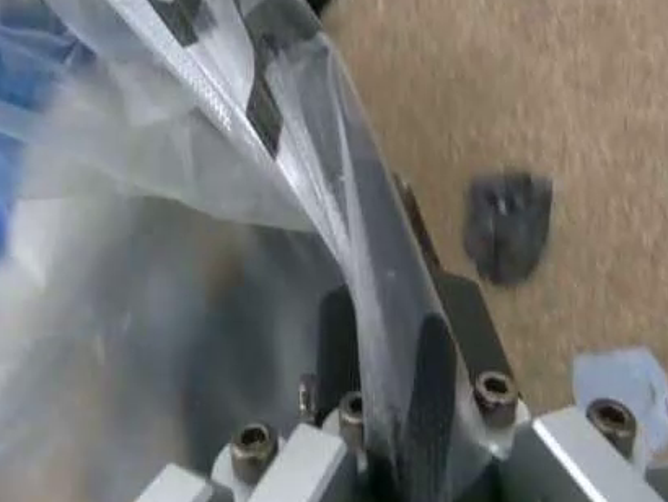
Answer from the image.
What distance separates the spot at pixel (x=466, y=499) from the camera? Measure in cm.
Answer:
8.7 centimetres
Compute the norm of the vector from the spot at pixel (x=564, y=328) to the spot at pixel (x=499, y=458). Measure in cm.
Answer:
27.8 centimetres
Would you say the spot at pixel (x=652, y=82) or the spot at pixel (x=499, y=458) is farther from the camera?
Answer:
the spot at pixel (x=652, y=82)
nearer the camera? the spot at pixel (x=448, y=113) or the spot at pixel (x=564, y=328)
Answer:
the spot at pixel (x=564, y=328)
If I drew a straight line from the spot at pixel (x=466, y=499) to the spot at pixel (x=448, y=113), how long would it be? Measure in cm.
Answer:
33.4 centimetres
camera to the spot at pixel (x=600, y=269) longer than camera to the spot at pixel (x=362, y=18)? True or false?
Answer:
false
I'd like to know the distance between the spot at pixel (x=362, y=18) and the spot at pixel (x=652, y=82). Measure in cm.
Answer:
21.8 centimetres
